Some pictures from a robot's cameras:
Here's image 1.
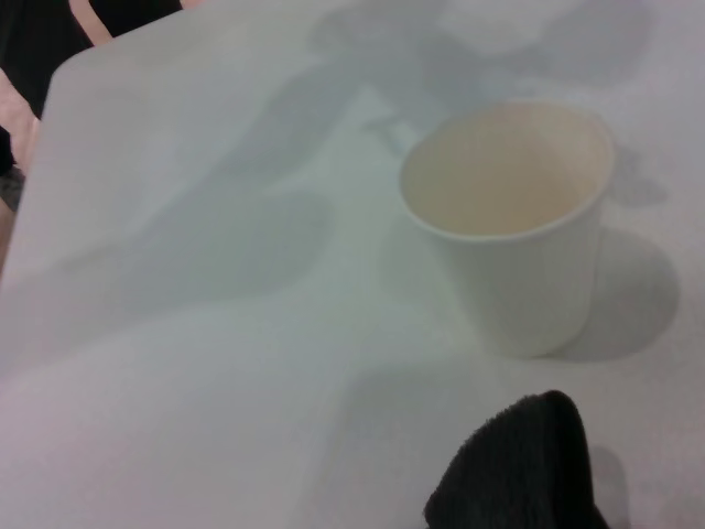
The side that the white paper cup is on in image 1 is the right.
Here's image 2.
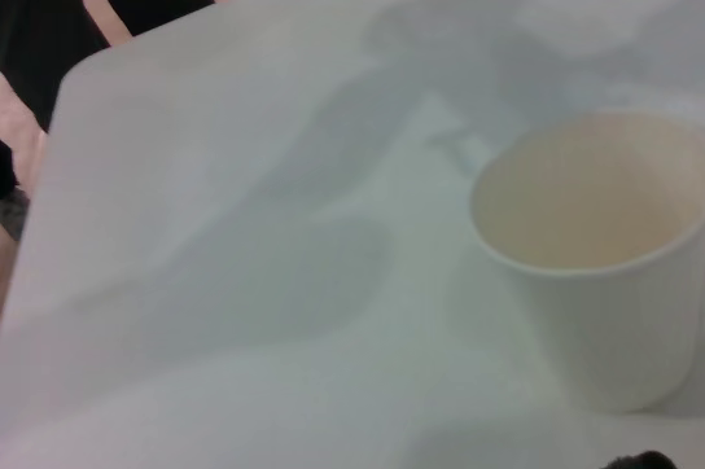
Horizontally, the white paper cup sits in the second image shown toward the right.
